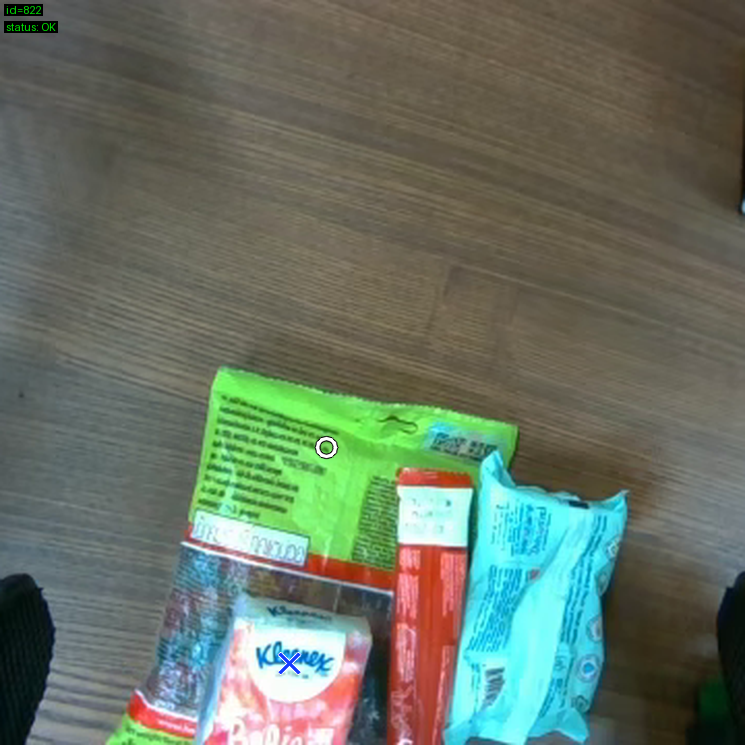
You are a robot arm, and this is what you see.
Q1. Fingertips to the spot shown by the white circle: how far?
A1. Around 19.5 centimetres to the spot shown by the white circle.

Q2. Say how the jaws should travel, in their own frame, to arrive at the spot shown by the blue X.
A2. I'd say 3.5 centimetres left, 12.7 centimetres down and 10.0 centimetres forward.

